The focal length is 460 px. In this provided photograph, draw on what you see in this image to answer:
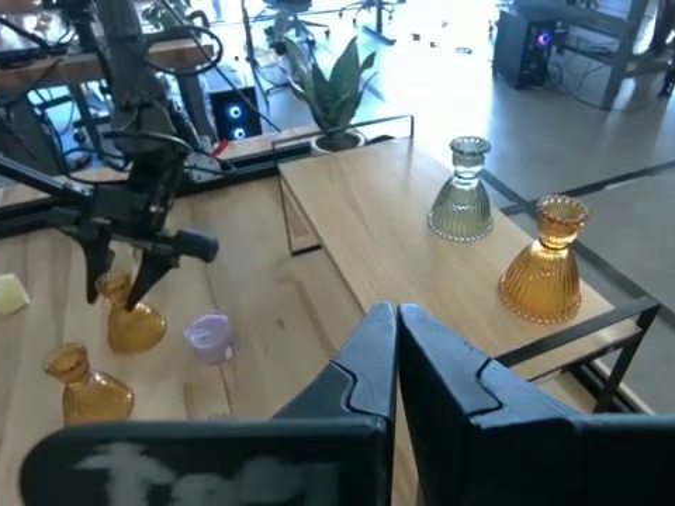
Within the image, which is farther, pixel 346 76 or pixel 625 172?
pixel 625 172

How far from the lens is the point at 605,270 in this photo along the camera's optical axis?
1.840m

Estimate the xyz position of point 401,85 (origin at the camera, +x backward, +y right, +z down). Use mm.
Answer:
(-3470, 495, -1291)

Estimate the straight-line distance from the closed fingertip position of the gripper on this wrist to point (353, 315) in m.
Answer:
0.473

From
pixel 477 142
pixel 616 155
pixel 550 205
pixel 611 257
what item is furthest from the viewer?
pixel 616 155

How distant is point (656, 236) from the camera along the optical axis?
6.510 ft

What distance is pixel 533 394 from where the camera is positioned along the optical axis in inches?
2.47

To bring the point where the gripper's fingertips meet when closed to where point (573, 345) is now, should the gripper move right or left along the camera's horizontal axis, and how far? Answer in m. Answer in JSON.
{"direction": "right", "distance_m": 0.155}

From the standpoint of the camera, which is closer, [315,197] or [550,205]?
[550,205]

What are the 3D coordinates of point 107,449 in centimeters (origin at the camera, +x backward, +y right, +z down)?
(-3.4, -1.7, 1.5)

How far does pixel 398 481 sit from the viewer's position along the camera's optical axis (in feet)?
1.369

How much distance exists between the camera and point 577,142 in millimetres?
2687

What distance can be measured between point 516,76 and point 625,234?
1815 mm

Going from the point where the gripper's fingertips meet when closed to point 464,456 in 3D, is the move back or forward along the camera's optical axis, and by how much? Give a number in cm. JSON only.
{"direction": "back", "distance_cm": 4.6}

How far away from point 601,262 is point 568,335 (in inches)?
72.32

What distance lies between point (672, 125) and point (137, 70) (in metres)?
3.344

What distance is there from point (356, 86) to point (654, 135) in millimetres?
2812

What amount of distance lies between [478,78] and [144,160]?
11.733 ft

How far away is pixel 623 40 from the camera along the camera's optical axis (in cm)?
275.5

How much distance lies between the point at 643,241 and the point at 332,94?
1866 mm

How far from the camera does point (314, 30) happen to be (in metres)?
3.892

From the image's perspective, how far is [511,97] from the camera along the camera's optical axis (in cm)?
324.4

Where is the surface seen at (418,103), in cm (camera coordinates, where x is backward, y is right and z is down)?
(-321.6, 58.0, -106.8)

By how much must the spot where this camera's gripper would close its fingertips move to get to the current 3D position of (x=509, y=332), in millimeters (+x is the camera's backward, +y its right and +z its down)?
(-248, 122, 45)

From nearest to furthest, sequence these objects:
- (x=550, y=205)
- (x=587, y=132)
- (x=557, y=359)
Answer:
(x=557, y=359) → (x=550, y=205) → (x=587, y=132)

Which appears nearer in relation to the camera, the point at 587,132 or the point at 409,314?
the point at 409,314

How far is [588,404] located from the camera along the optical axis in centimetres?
45.9
